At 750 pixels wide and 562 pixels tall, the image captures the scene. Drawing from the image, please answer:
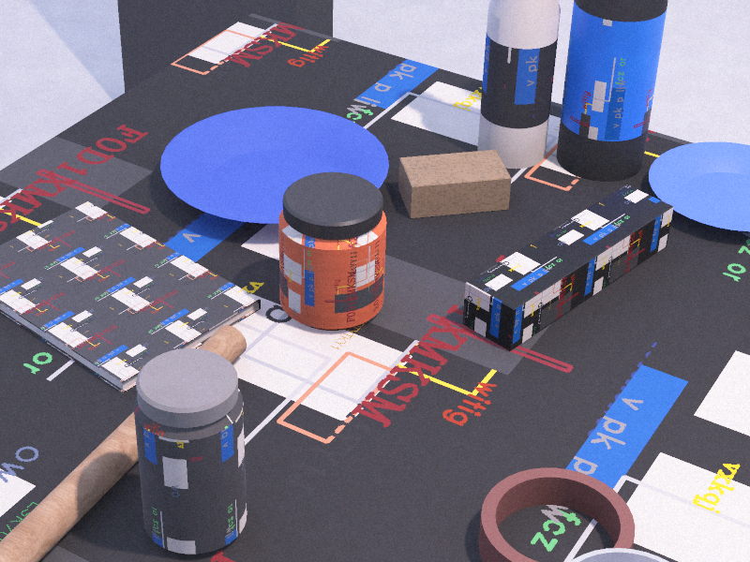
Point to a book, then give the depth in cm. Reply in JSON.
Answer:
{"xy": [112, 293], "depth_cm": 109.4}

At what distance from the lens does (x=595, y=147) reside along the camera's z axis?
4.085 ft

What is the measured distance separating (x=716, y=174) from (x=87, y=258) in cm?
54.0

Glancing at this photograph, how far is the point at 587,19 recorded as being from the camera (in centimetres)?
119.0

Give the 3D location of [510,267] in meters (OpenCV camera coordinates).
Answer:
(0.100, -0.010, 1.085)

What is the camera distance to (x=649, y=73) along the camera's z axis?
1214mm

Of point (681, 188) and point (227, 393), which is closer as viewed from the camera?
point (227, 393)

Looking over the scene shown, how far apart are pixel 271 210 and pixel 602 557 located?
0.51 meters

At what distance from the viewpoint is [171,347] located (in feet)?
3.42

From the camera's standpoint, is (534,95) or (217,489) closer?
(217,489)

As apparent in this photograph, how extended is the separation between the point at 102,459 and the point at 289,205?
231mm

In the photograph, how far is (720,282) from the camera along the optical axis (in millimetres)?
1144

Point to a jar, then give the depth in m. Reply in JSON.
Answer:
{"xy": [332, 251], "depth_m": 1.033}

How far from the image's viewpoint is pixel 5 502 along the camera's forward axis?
3.040ft

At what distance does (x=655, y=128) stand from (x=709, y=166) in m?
1.69

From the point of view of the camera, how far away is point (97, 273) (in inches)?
43.91

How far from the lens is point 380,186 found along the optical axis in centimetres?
120.0

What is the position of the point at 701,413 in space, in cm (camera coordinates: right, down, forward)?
(22.6, 9.2, 101.5)

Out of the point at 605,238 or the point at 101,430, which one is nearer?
the point at 101,430
